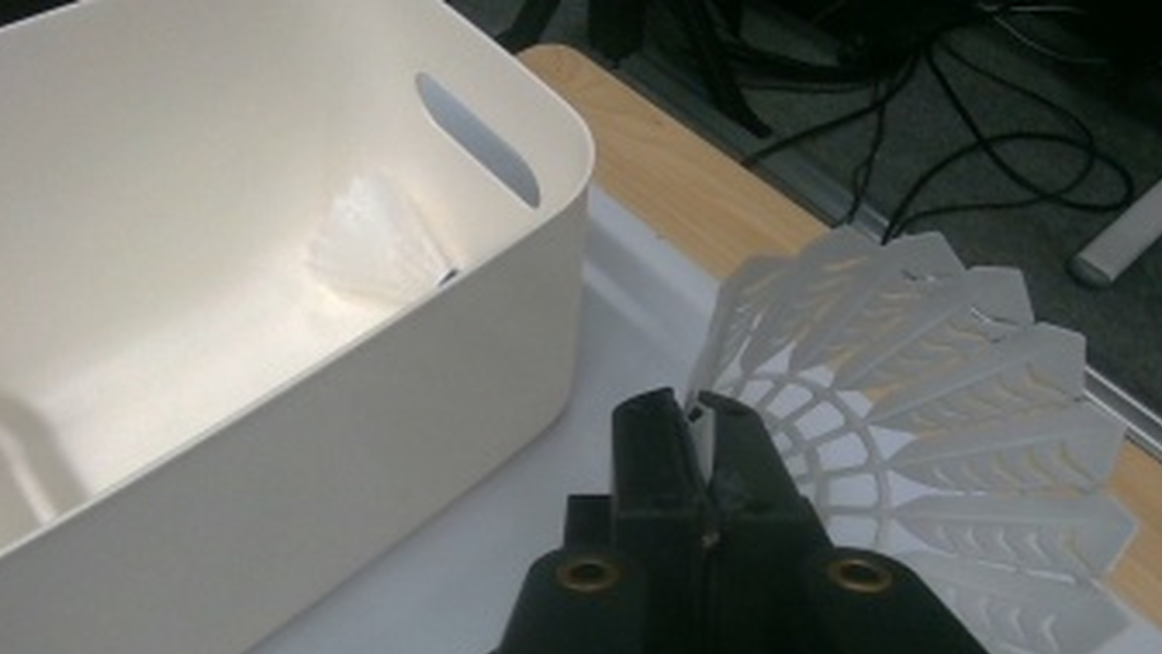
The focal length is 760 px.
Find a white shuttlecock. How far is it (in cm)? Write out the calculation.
Location: (378, 261)
Endpoints: (340, 289), (416, 213)
Size in the image = sqrt((416 - 340)^2 + (289 - 213)^2) = 107 px
Real size: about 5.2 cm
Depth = focal length * real size / size in the image = 760 * 5.2 / 107 = 36.9 cm
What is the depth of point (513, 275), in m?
0.23
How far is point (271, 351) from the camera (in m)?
0.36
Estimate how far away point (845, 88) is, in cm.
149.0
